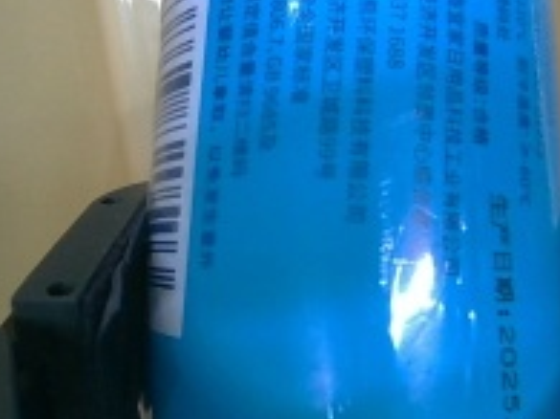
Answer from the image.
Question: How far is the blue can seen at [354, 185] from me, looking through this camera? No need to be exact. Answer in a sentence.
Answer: The camera is 3 inches from the blue can seen at [354, 185].

